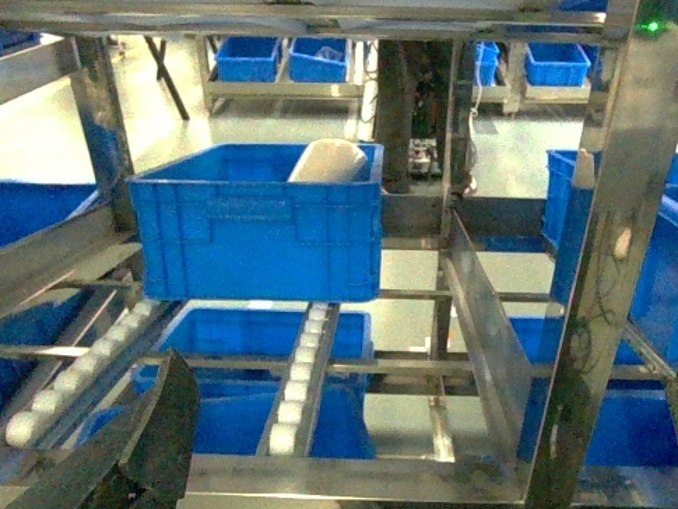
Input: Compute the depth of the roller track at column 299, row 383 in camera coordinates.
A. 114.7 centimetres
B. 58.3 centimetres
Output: B.
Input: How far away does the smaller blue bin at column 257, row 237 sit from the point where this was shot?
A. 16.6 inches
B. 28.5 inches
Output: B.
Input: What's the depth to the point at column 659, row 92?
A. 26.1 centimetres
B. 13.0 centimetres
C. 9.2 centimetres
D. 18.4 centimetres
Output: A.
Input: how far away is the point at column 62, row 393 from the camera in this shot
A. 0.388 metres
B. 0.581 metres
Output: B.
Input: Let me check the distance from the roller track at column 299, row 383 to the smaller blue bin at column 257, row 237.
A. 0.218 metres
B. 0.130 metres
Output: A.
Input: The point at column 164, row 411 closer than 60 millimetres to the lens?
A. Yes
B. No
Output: B.
